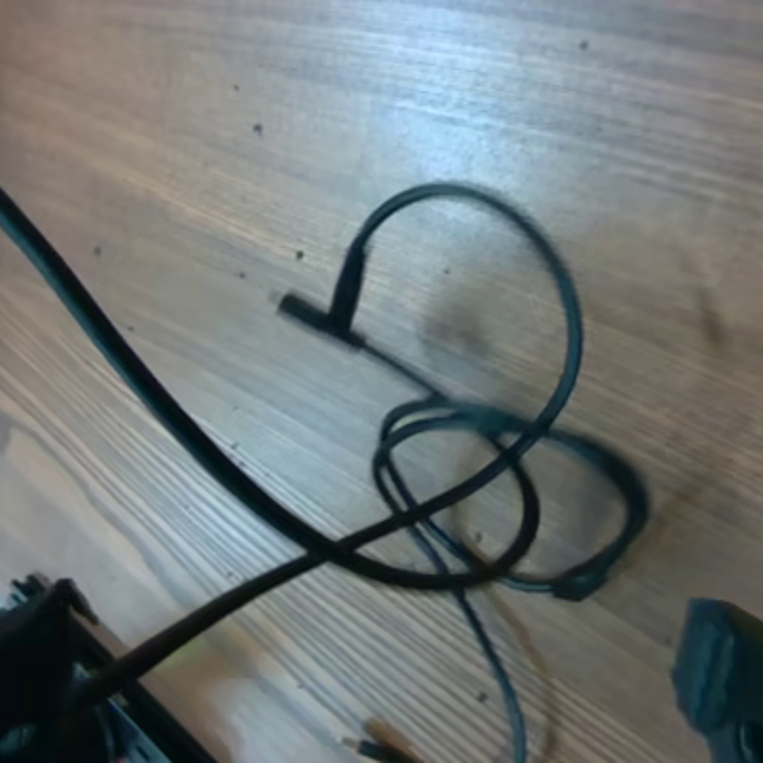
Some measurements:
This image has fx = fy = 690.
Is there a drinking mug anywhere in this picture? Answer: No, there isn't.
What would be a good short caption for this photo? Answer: Tangled dark cables on a wooden surface
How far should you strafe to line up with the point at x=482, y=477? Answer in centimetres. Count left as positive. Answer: -4.6
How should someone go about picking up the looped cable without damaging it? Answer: Loosen the loops gently first and lift it without yanking or sharply bending it near the connector.
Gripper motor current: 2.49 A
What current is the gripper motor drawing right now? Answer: The gripper motor is drawing 2.49 A.
